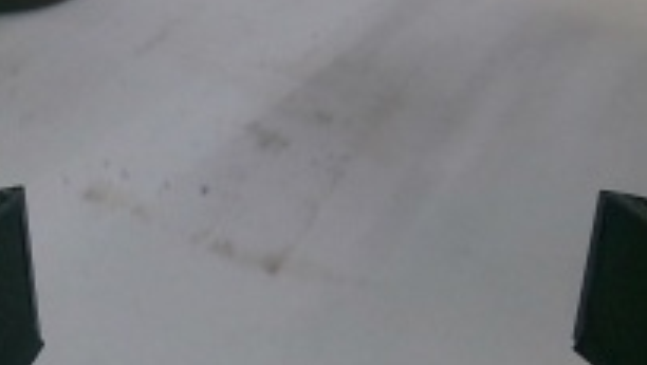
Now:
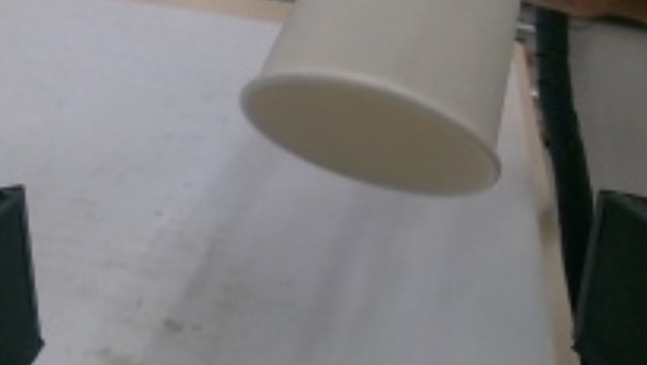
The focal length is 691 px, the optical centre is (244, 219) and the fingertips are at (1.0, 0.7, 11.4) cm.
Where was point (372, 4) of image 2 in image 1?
out of view
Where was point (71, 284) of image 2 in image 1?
[223, 74]
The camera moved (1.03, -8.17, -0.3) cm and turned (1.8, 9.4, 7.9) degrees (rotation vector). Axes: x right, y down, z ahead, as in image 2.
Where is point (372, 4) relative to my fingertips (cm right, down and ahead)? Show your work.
Same point in image 1: out of view, so can't triangulate
Depth ≈ 16.3 cm
Right of the camera = (x - centre x) × depth / focal length = (372 - 244) × 16.3 / 691 = 3.0 cm
Down from the camera = (y - centre y) × depth / focal length = (4 - 219) × 16.3 / 691 = -5.1 cm
Offset = (right, down, depth) - fingertips = (3.0, -5.1, 16.3) - (1.0, 0.7, 11.4) = (2.0, -5.8, 4.9) cm
Between the fingers? no
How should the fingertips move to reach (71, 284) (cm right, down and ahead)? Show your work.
Same point in image 1: (223, 74)
Lens distortion: small
Without the rotation = (223, 74) rotated by (-1.8, -9.4, -7.9) degrees = (90, 106)
Disparity in y = 106 - 284 = -178 px
Pixels from centre = 106 - 219 = -113 px
Depth = (focal length × move down - pixels from centre × move ahead) / disparity = (691 × (-8.17) - (-113) × (-0.3)) / (-178) = (-5645.47 - 33.9) / (-178) = -5679.37 / (-178) = 31.9 cm
Right of the camera = (x - centre x) × depth / focal length = (71 - 244) × 31.9 / 691 = -8.0 cm
Down from the camera = (y - centre y) × depth / focal length = (284 - 219) × 31.9 / 691 = 3.0 cm
Offset = (right, down, depth) - fingertips = (-8.0, 3.0, 31.9) - (1.0, 0.7, 11.4) = (-9.0, 2.3, 20.5) cm
Between the fingers? no
